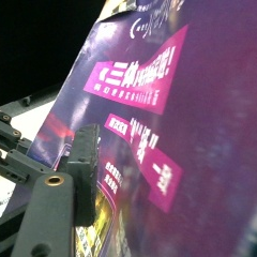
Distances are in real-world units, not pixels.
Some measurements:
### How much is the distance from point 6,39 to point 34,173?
1.19 m

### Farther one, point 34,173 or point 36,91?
Point 36,91

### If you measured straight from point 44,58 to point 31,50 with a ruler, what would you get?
0.09 m

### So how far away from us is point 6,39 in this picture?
1.10 m

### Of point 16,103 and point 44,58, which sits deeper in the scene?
Point 16,103

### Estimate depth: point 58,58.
1.36 m

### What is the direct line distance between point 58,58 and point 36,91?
0.24 m

